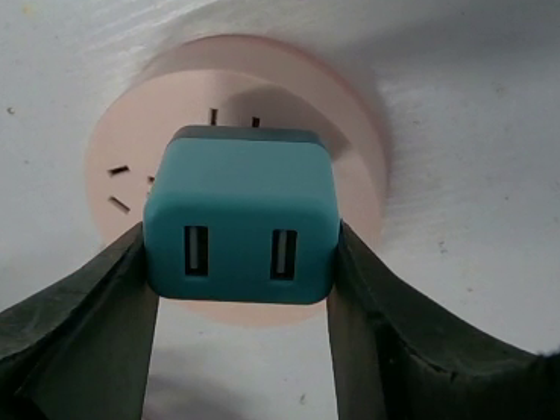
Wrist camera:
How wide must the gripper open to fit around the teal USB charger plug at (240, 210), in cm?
3.9 centimetres
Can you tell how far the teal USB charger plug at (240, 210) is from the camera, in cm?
11.9 centimetres
